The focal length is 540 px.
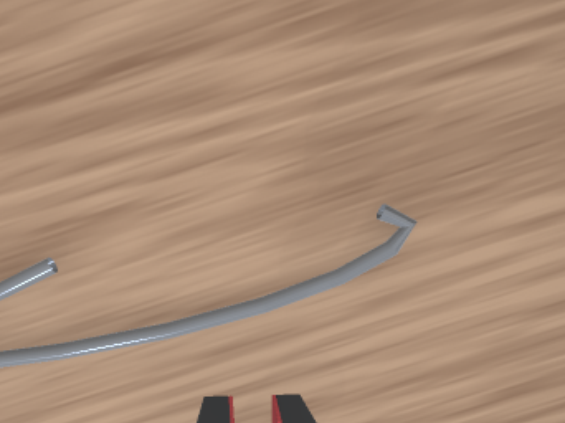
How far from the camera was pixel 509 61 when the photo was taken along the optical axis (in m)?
0.177

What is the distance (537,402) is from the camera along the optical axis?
7.56 inches

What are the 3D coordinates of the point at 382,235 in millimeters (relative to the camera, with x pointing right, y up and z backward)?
(32, -8, -178)

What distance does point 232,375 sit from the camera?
0.581 ft

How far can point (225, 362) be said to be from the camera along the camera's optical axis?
0.579ft

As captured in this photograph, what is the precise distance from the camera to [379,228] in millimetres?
178

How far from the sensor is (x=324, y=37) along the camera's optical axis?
16.9 centimetres

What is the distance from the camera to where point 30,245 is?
164mm

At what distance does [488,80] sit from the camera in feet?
0.580

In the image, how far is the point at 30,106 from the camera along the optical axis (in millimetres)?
160
